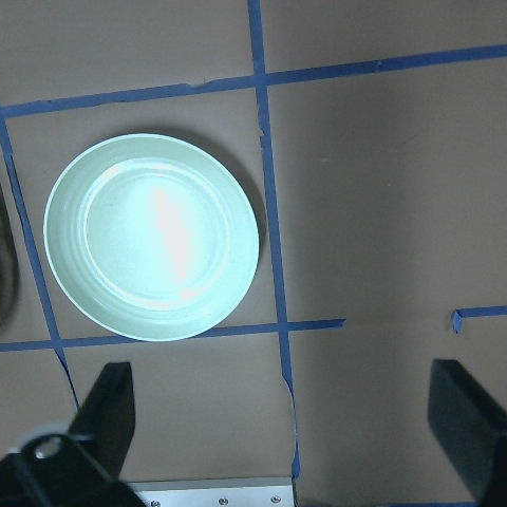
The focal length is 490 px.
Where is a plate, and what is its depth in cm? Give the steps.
Location: (150, 229)
Opposite edges: (74, 160), (228, 314)
Size in the image = √((228 − 74)² + (314 − 160)²) = 218 px
True size ≈ 19.5 cm
Depth = focal length × true size / size in the image = 490 × 19.5 / 218 = 43.8 cm
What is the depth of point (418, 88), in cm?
41.5
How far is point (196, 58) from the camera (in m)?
0.42
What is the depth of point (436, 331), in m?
0.49
